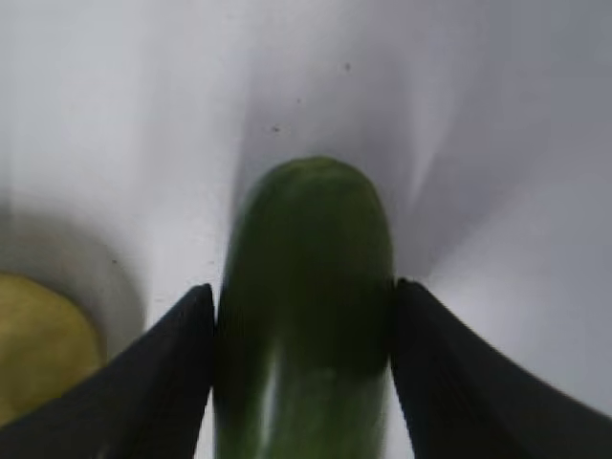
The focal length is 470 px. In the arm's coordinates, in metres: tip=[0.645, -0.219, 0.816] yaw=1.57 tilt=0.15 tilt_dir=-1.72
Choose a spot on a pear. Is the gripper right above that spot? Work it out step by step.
Pear: at (38, 345)
Spot straight below the gripper: (303, 310)
Gap right in the picture ≈ -0.064 m
Gap up in the picture ≈ -0.006 m
Picture right, in the arm's axes = (cos(yaw), sin(yaw)) = (cos(1.57), sin(1.57)) = (0.001, 1.000)
Picture up, in the arm's axes = (-sin(yaw), cos(yaw)) = (-1.000, 0.001)
Move = gap right × picture right + gap up × picture up = -0.064 × (0.001, 1.000) + (-0.006) × (-1.000, 0.001) = (0.006, -0.064) m
Goal = tip + move = (0.645, -0.219) + (0.006, -0.064) = (0.651, -0.283) m
Distance to move = √(0.006² + (-0.064)²) = 0.064 m
Lined up (within 0.02 m)? 0.064 ≥ 0.02, so no
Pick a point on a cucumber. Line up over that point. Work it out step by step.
Cucumber: at (306, 211)
Spot straight below the gripper: (303, 310)
Gap right in the picture ≈ 0.001 m
Gap up in the picture ≈ 0.029 m
Picture right, in the arm's axes = (cos(yaw), sin(yaw)) = (cos(1.57), sin(1.57)) = (0.001, 1.000)
Picture up, in the arm's axes = (-sin(yaw), cos(yaw)) = (-1.000, 0.001)
Move = gap right × picture right + gap up × picture up = 0.001 × (0.001, 1.000) + 0.029 × (-1.000, 0.001) = (-0.029, 0.001) m
Goal = tip + move = (0.645, -0.219) + (-0.029, 0.001) = (0.616, -0.218) m
Distance to move = √((-0.029)² + 0.001²) = 0.029 m
Lined up before the move (within 0.02 m)? 0.029 ≥ 0.02, so no
